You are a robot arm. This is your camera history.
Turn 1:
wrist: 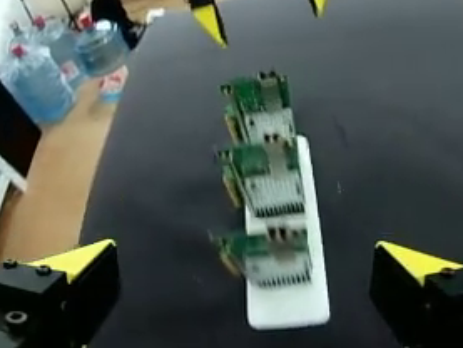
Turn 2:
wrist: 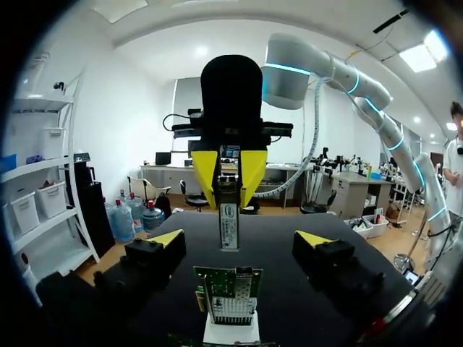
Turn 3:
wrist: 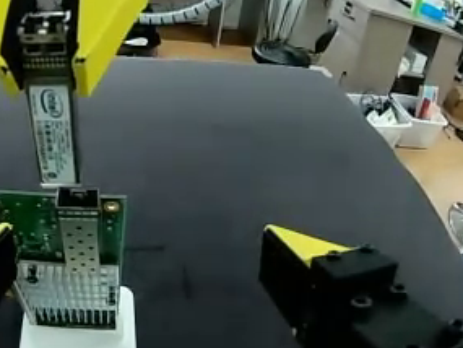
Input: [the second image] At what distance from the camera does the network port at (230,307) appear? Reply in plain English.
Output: The z-distance from the camera to the network port at (230,307) is 4.9 inches.
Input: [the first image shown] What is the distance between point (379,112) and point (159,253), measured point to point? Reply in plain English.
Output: Point (159,253) lies at a distance from point (379,112) of about 13.1 inches.
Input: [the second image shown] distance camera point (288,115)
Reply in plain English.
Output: The depth at point (288,115) is 105.6 inches.
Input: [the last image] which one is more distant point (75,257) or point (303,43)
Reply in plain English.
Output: Between point (75,257) and point (303,43), the greater distance from the camera belongs to point (303,43).
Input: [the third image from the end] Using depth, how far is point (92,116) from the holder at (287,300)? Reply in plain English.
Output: Measured in 3D, the distance from point (92,116) to the holder at (287,300) is 66.7 inches.
